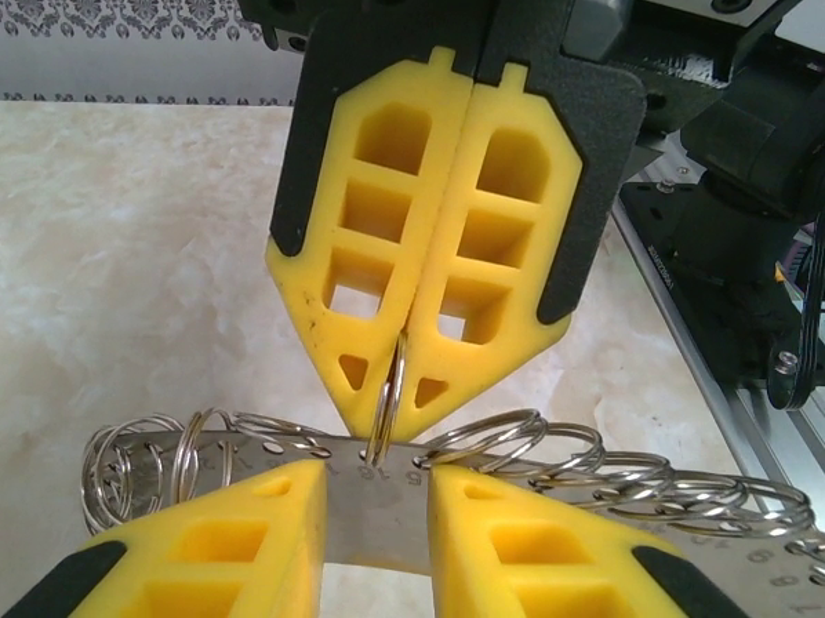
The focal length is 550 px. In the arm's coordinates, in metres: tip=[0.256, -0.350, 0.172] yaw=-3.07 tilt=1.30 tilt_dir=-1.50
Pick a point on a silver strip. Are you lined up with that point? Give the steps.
Silver strip: pixel (373, 519)
Spot straight below the gripper: (378, 513)
Offset right in the picture: about -0.001 m
Offset up in the picture: about 0.001 m
Picture right, in the arm's axes = (cos(yaw), sin(yaw)) = (cos(-3.07), sin(-3.07)) = (-0.997, -0.072)
Picture up, in the arm's axes = (-sin(yaw), cos(yaw)) = (0.072, -0.997)
Move = offset right * picture right + offset up * picture up = -0.001 * (-0.997, -0.072) + 0.001 * (0.072, -0.997) = (0.001, -0.001) m
Goal = tip + move = (0.256, -0.350) + (0.001, -0.001) = (0.257, -0.351) m
Length of the move = sqrt(0.001^2 + (-0.001)^2) = 0.001 m
Lined up (within 0.02 m)? 0.001 < 0.02, so yes
